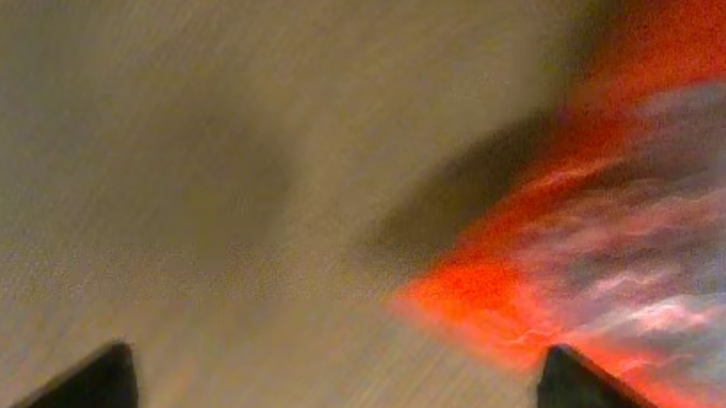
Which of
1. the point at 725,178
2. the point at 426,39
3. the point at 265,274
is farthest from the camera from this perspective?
the point at 265,274

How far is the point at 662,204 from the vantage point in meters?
0.149

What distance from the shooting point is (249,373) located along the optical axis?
0.679 feet

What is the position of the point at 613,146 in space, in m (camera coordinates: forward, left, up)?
(0.154, -0.066, 0.015)

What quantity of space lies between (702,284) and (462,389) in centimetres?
7.9

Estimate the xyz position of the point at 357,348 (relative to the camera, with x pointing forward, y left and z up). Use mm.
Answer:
(198, 2, -48)

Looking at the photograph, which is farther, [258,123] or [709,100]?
[258,123]

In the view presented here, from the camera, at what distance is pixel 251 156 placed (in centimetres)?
19.8

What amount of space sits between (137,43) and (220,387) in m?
0.128

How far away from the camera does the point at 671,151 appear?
0.149m

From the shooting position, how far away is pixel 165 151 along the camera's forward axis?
0.204 meters

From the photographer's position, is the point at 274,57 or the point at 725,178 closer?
the point at 725,178

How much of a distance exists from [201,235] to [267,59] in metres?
0.067

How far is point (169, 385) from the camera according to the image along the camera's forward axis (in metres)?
0.214

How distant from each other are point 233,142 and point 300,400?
0.093 m

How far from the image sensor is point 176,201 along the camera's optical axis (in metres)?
0.205

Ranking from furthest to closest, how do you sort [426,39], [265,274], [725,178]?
[265,274]
[426,39]
[725,178]

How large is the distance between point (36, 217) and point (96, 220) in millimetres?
27

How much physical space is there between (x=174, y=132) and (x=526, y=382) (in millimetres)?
145

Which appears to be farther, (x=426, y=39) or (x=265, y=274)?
(x=265, y=274)

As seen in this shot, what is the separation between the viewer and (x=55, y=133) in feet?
0.698

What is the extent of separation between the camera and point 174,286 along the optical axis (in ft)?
0.687

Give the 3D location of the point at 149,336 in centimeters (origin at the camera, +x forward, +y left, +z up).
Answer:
(21.4, 7.9, -4.9)
